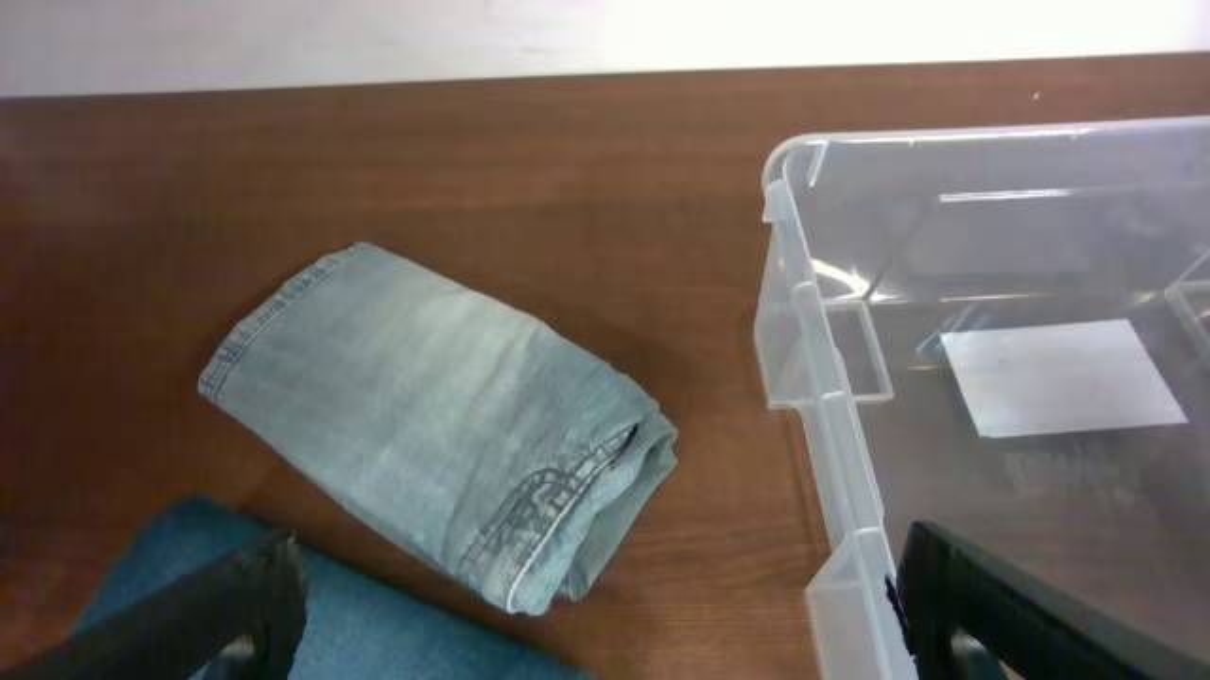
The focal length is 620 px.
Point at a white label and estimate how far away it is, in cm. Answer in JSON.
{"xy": [1059, 374], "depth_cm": 37.7}
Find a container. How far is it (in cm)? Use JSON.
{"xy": [829, 408], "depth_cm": 23.1}
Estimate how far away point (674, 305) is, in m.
0.42
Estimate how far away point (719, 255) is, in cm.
43.8
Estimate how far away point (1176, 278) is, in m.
0.40
